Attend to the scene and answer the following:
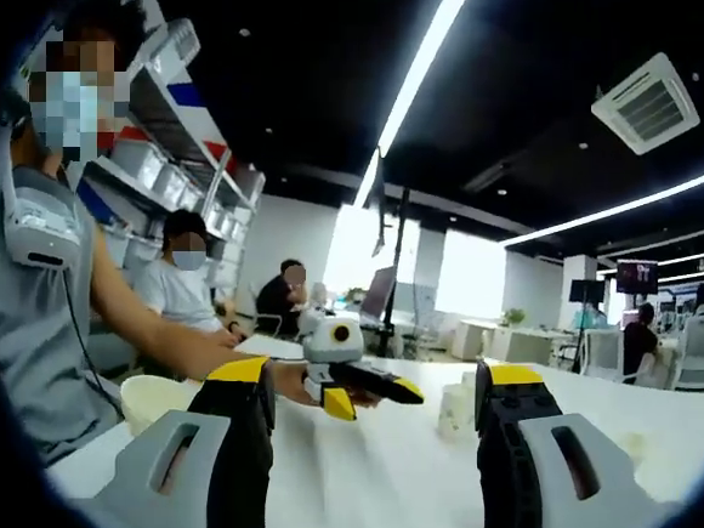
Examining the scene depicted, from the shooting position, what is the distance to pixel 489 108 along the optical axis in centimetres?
198.8

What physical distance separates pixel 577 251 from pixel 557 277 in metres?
0.95

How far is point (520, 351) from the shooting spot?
125.03 inches

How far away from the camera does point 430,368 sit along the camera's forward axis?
792mm

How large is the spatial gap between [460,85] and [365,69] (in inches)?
36.12

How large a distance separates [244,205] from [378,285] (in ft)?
9.19

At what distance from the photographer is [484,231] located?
529.3 cm

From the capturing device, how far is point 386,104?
2.38m

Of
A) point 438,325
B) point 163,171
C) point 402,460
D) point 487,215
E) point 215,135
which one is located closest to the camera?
point 402,460

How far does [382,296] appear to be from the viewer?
1005 mm

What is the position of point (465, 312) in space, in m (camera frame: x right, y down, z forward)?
(2.438, 1.085, 5.136)

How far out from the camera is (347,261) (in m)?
5.12

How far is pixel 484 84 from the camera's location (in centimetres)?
169.8

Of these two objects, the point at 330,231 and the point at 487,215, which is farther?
the point at 330,231

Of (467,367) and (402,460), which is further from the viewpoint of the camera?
(467,367)

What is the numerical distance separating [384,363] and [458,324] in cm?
459.2

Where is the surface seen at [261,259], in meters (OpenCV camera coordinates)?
(-1.818, -0.081, 4.957)

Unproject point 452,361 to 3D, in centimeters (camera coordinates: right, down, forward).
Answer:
(176.2, 177.4, 414.6)

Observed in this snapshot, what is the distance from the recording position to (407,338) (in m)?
2.50

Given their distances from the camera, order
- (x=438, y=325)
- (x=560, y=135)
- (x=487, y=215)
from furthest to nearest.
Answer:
(x=438, y=325) > (x=487, y=215) > (x=560, y=135)

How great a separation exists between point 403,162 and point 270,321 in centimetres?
279.2

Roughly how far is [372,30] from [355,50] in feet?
0.94

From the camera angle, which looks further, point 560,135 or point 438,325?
point 438,325
